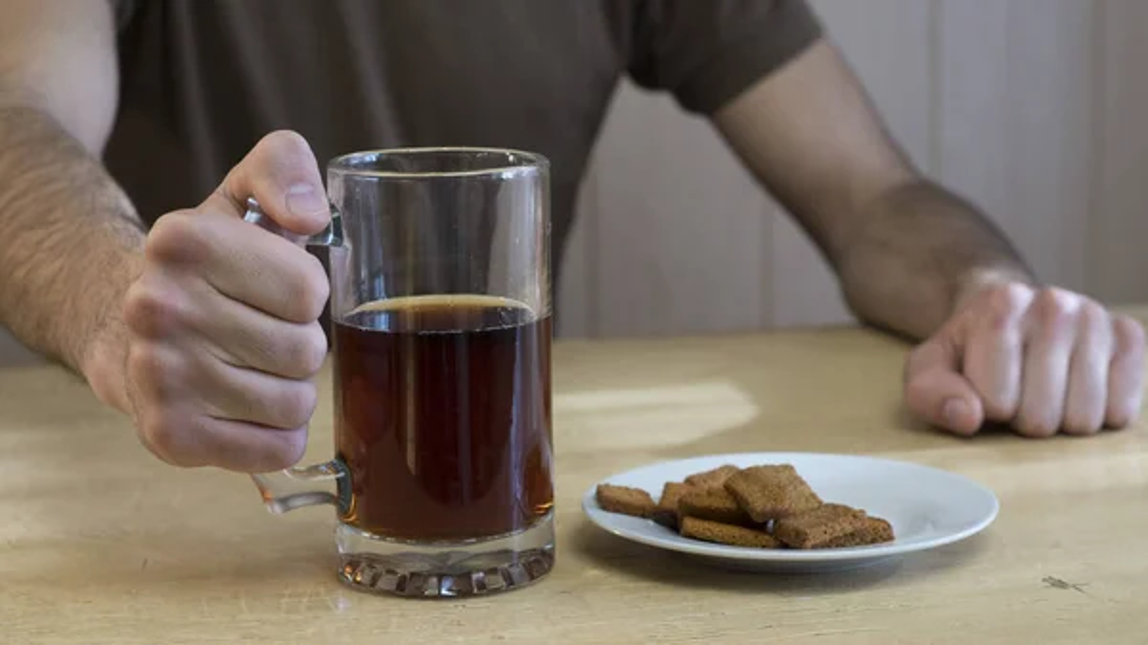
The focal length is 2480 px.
The white ceramic plate at x=831, y=479 lies at roughly 104 centimeters from the camera.
The estimated depth of the glass beer mug at x=437, y=374 from the camera is 91 centimeters.
Along its longest axis, the glass beer mug at x=437, y=374 measures 16 centimeters.
